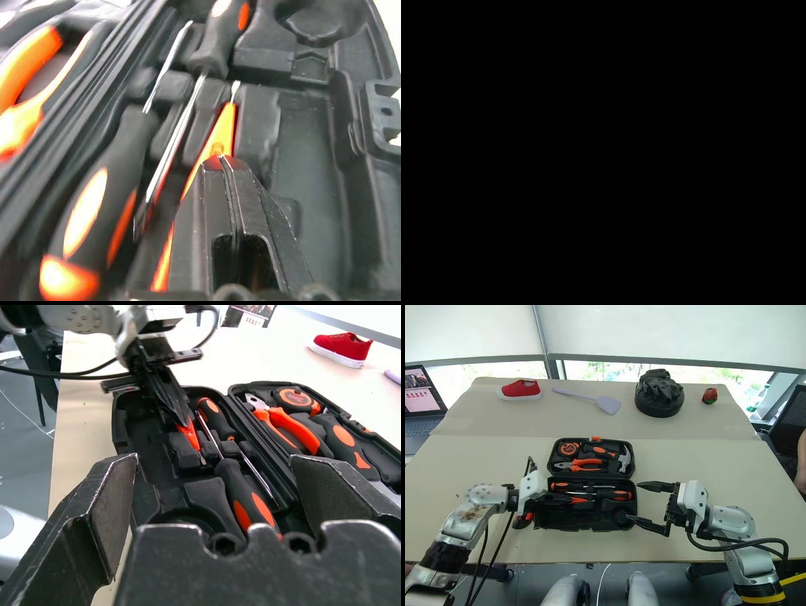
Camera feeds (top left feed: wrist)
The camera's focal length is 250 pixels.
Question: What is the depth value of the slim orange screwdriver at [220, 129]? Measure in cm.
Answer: 11.5 cm.

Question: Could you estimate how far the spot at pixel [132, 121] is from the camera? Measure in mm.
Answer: 118 mm.

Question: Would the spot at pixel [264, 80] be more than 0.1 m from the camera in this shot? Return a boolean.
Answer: True

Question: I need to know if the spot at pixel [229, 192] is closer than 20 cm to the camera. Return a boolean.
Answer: True

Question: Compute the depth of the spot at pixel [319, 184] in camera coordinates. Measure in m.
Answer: 0.115 m.

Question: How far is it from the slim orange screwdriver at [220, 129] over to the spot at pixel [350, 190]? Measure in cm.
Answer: 6.4 cm.

